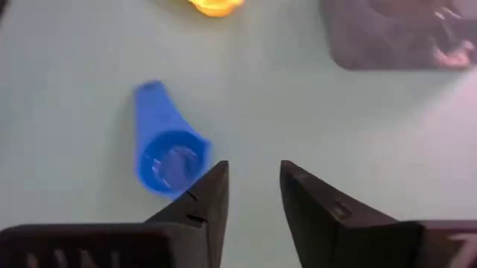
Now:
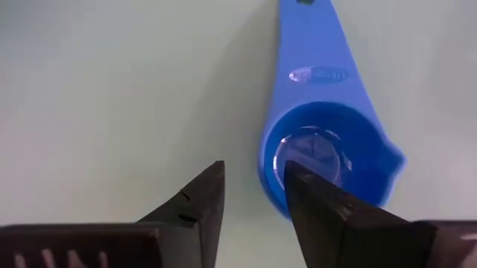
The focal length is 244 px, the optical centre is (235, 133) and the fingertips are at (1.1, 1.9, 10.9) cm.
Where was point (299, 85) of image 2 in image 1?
[150, 127]
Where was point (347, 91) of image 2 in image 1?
[175, 122]
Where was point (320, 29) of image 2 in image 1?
[158, 98]
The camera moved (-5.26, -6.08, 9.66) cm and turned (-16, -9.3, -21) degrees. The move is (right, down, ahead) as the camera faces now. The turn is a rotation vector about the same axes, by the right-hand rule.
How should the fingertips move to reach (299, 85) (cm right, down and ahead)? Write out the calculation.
Same point in image 1: (150, 127)
Lens distortion: small
Corrected for the turn = (150, 127) rotated by (16, 9.3, 21) degrees = (208, 35)
Disparity in x = 208 - 299 = -91 px
Pixels from centre = 208 - 235 = -27 px
Depth = (focal length * move right - pixels from centre * move ahead) / disparity = (244 * (-5.26) - (-27) * 9.66) / (-91) = (-1283.44 - (-260.82)) / (-91) = -1022.62 / (-91) = 11.2 cm
Right of the camera = (x - centre x) * depth / focal length = (299 - 235) * 11.2 / 244 = 2.9 cm
Down from the camera = (y - centre y) * depth / focal length = (85 - 133) * 11.2 / 244 = -2.2 cm
From the fingertips = (right, down, depth) - fingertips = (2.9, -2.2, 11.2) - (1.1, 1.9, 10.9) = (1.8, -4.1, 0.3) cm
Would the fingertips close on that exact spot? no
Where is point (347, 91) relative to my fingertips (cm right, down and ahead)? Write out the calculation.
Same point in image 1: (175, 122)
Lens distortion: small
Corrected for the turn = (175, 122) rotated by (16, 9.3, 21) degrees = (234, 39)
Disparity in x = 234 - 347 = -113 px
Pixels from centre = 234 - 235 = -1 px
Depth = (focal length * move right - pixels from centre * move ahead) / disparity = (244 * (-5.26) - (-1) * 9.66) / (-113) = (-1283.44 - (-9.66)) / (-113) = -1273.78 / (-113) = 11.3 cm
Right of the camera = (x - centre x) * depth / focal length = (347 - 235) * 11.3 / 244 = 5.2 cm
Down from the camera = (y - centre y) * depth / focal length = (91 - 133) * 11.3 / 244 = -1.9 cm
From the fingertips = (right, down, depth) - fingertips = (5.2, -1.9, 11.3) - (1.1, 1.9, 10.9) = (4.1, -3.8, 0.4) cm
Would the fingertips close on that exact spot? no
